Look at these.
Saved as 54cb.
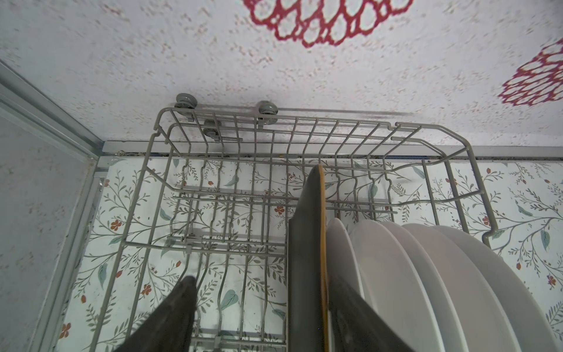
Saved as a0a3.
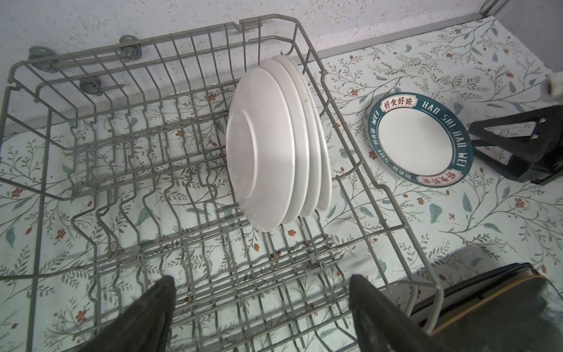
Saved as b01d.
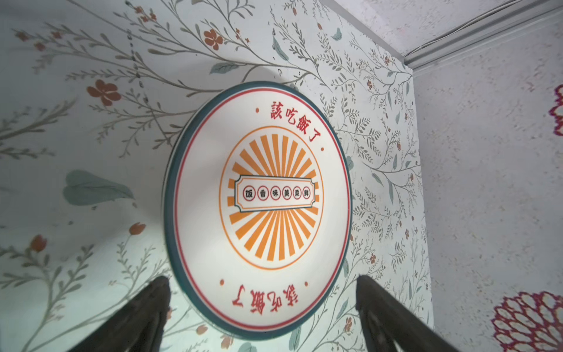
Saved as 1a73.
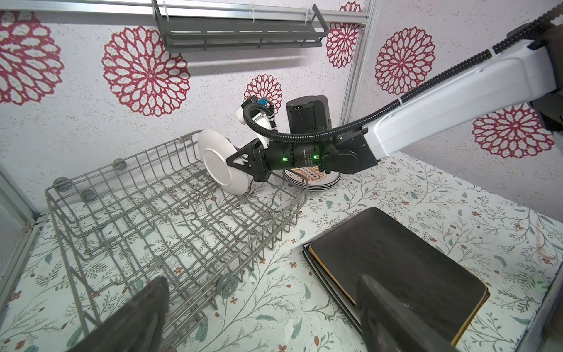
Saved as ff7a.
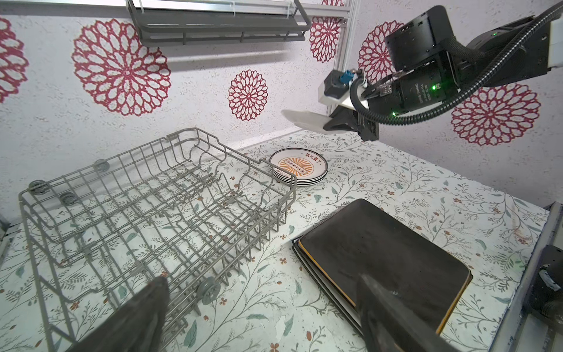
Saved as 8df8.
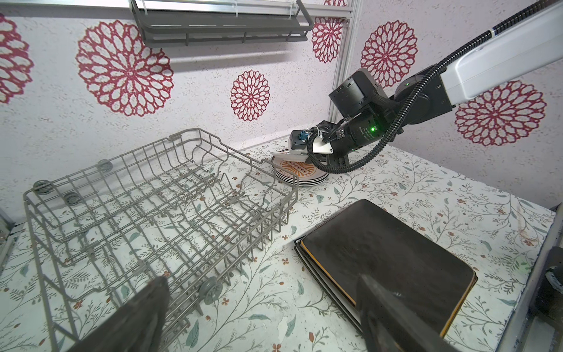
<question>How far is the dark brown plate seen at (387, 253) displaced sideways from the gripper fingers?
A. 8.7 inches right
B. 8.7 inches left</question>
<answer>A</answer>
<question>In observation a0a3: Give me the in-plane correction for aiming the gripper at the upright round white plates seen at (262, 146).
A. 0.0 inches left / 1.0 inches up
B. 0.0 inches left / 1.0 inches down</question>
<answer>A</answer>
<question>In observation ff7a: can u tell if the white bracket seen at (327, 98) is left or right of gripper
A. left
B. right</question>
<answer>B</answer>
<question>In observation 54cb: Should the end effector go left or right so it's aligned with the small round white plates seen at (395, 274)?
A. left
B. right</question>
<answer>B</answer>
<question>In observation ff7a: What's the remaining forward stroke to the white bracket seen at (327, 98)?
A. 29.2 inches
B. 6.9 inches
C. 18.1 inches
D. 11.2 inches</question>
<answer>D</answer>
